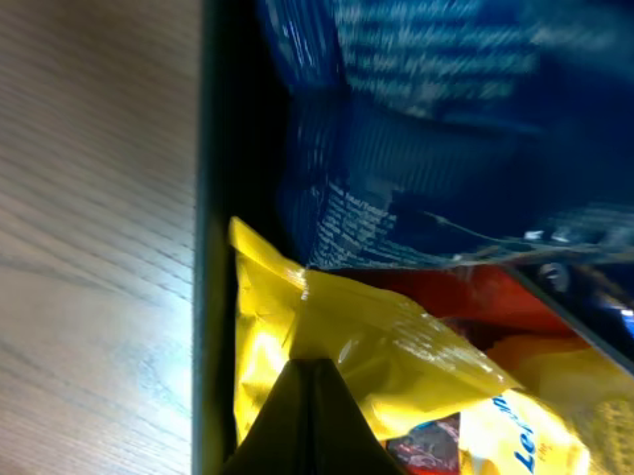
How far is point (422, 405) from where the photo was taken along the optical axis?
0.11m

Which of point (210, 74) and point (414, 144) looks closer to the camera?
point (414, 144)

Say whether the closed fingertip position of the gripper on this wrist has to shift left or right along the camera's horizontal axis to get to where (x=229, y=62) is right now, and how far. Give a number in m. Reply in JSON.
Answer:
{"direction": "left", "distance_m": 0.025}

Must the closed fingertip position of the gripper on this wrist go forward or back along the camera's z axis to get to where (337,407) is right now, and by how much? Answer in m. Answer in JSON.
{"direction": "back", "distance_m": 0.023}

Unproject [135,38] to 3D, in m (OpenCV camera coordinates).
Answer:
(-0.059, -0.064, 0.136)

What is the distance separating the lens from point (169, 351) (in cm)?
19.8

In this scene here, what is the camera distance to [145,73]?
14.1cm

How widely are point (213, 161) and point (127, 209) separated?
0.04 metres

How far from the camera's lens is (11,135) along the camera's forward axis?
0.16 meters

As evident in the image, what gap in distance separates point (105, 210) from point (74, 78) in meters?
0.05

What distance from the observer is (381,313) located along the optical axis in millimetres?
106

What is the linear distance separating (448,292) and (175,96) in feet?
0.36

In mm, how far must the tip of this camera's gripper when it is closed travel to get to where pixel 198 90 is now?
102

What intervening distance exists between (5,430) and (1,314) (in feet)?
0.30

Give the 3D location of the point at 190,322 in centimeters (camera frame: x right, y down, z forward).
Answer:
(-5.6, 3.8, 18.8)

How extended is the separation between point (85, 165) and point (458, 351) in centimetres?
14.5

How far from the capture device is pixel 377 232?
0.10m

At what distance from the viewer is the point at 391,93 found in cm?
10.8

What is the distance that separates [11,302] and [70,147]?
0.301ft

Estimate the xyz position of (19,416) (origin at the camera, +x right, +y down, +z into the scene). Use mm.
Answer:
(-168, 101, 235)

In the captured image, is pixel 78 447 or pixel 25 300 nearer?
pixel 25 300

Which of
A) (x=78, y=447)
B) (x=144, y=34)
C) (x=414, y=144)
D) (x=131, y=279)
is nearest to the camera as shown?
(x=414, y=144)

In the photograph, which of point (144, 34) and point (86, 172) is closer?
point (144, 34)

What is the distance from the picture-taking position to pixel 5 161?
16.2 cm

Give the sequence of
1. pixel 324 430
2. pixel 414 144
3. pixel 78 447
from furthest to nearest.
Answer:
pixel 78 447, pixel 414 144, pixel 324 430

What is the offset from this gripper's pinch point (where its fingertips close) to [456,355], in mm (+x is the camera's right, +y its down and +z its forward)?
(39, -4, 16)

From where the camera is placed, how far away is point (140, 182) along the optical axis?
0.524 ft
